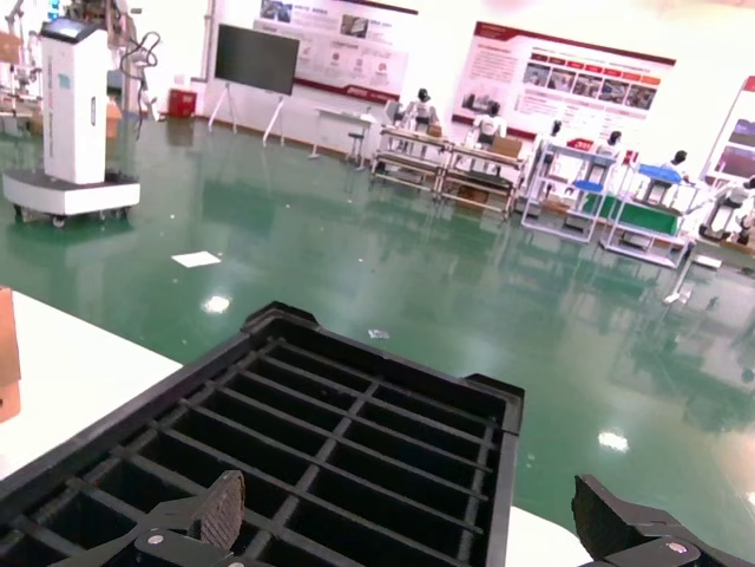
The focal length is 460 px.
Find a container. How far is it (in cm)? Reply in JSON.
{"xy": [355, 427], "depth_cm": 47.3}
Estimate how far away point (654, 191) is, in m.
5.455
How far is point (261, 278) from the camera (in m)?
2.804
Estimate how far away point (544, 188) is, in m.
5.939
